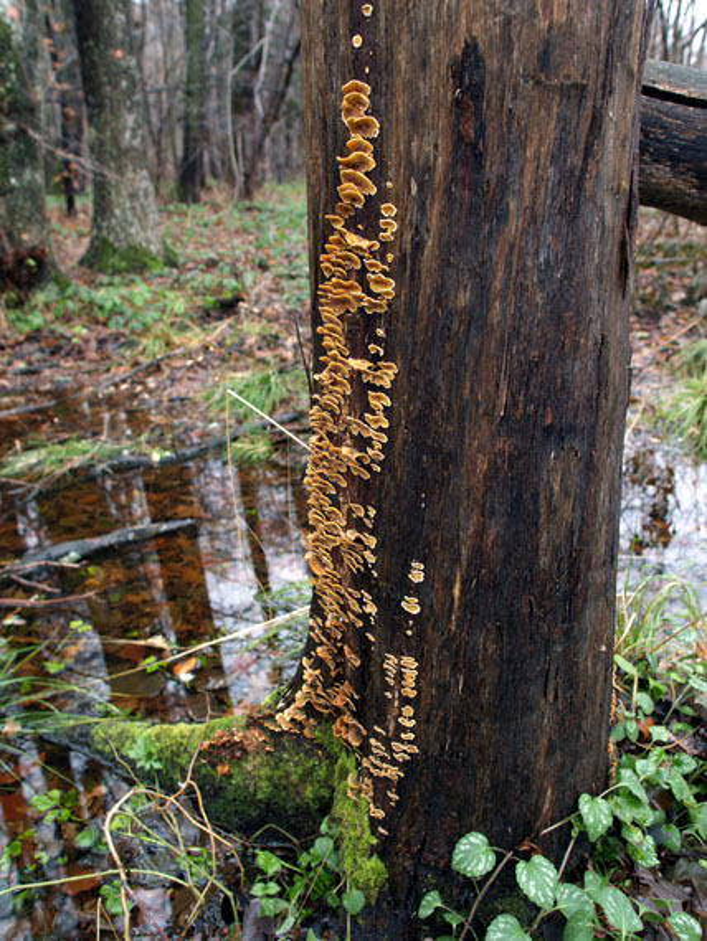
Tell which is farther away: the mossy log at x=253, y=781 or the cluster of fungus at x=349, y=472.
the mossy log
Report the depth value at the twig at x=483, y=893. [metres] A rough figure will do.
0.80 meters
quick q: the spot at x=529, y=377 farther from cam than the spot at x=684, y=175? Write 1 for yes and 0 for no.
0
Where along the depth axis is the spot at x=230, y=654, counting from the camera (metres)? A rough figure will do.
1.41 meters
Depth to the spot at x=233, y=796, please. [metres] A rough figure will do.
1.00 meters
